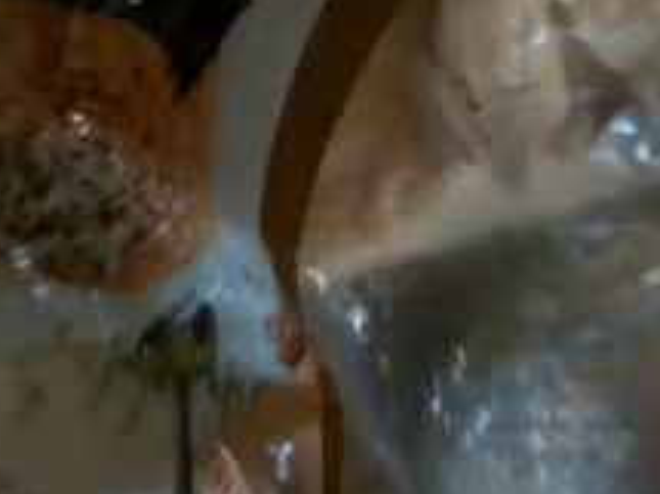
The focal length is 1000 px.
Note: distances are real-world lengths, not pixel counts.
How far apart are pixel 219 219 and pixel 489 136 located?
0.03 metres

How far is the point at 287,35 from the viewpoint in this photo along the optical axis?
3.32 inches

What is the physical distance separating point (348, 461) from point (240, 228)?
0.02 m

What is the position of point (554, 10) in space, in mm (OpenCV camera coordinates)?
(17, -18, 76)

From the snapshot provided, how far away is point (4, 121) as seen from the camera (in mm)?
88

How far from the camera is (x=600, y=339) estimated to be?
88 mm

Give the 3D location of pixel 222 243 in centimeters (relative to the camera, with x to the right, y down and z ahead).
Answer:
(-0.9, 0.0, 9.1)

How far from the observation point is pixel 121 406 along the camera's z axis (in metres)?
0.10

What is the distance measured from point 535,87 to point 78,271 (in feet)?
0.14

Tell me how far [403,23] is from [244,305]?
0.03 m

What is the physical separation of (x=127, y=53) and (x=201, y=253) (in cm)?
1.8

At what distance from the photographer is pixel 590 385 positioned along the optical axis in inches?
3.52

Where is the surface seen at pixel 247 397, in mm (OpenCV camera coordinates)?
(-7, 14, 96)

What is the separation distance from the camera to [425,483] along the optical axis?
9.4cm

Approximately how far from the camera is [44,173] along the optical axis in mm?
89

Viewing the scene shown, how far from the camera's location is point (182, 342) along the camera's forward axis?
0.10 m

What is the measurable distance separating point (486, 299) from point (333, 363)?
16mm

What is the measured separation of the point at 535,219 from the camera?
0.276 ft
